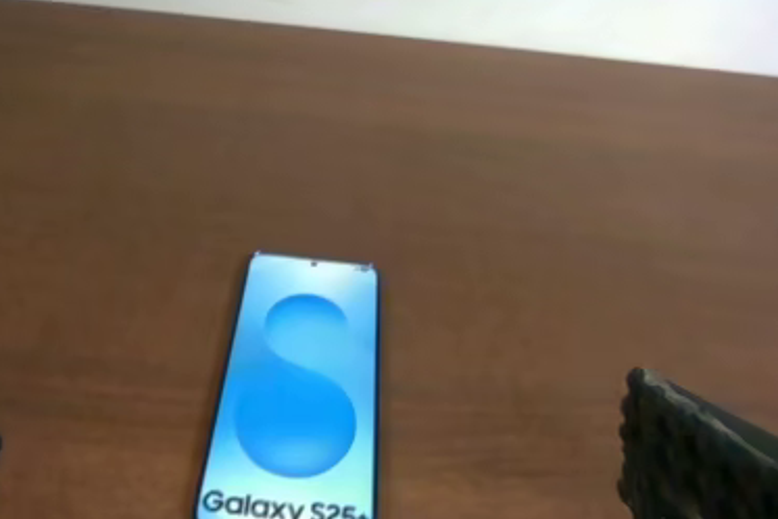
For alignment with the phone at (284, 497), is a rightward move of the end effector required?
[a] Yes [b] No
[b]
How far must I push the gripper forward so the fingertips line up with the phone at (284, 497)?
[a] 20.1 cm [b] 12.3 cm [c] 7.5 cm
[b]
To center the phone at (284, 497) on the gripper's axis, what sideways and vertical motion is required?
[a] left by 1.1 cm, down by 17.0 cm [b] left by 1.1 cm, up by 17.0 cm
[a]
